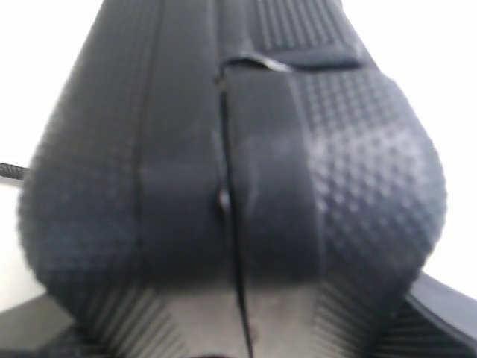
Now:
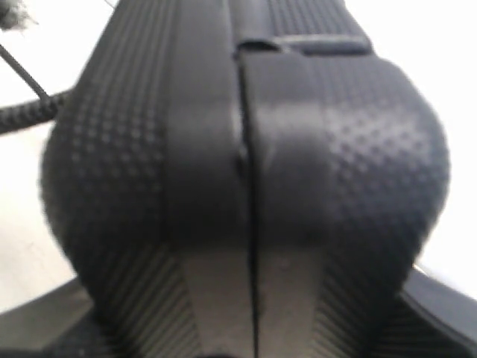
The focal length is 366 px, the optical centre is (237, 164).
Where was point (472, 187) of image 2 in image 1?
out of view
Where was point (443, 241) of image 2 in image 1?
out of view
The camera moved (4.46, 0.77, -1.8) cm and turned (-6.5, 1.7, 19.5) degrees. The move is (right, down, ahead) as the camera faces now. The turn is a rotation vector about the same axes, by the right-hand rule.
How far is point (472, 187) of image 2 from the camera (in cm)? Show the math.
In image 1: out of view, so can't triangulate
Depth ≈ 34.3 cm
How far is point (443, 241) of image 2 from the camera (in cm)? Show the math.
In image 1: out of view, so can't triangulate
Depth ≈ 37.6 cm
